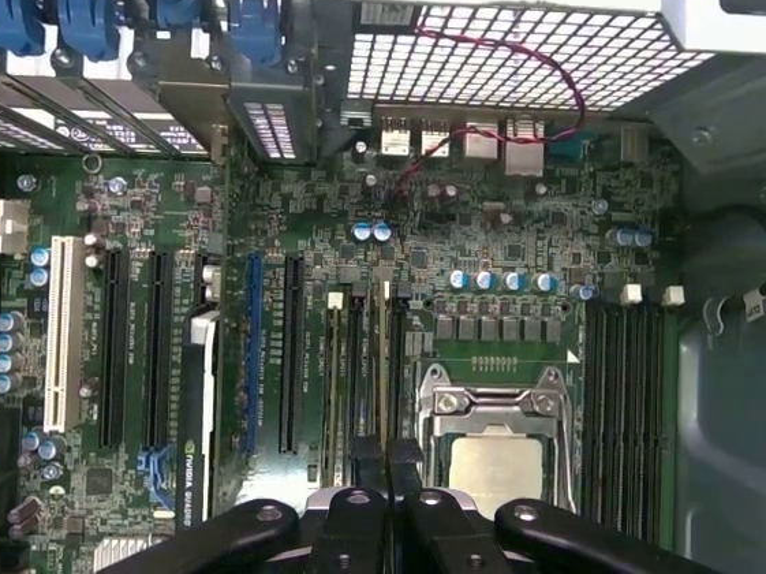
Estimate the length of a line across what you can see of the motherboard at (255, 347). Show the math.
True span ≈ 30.9 cm
Opposite edges: (8, 362), (671, 324)
Span in the image = √((671 - 8)² + (362 - 324)²) = 664 px
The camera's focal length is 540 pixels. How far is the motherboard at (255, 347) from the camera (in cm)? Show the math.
Distance = focal length × true span / span in the image = 540 × 30.9 / 664 = 25.1 cm
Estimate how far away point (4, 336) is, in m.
0.238
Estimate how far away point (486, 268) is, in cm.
25.7
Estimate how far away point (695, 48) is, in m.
0.124
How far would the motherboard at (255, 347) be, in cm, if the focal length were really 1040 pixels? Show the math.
Distance = focal length × true span / span in the image = 1040 × 30.9 / 664 = 48.4 cm
